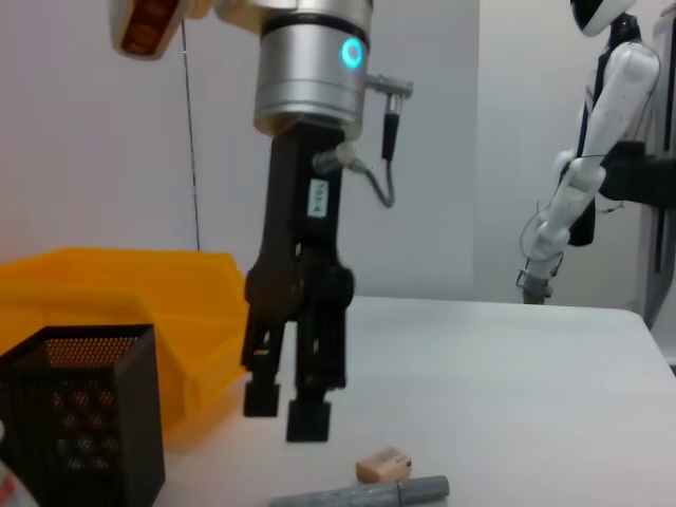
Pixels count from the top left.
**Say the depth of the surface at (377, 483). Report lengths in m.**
Around 0.417 m.

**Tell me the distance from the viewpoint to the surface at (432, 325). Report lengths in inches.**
Around 29.3 in.

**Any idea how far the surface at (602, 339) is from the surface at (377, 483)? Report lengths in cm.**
Around 38.0 cm.

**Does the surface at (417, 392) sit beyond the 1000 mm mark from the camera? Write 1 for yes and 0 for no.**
0

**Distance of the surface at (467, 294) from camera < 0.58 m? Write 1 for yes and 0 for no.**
0

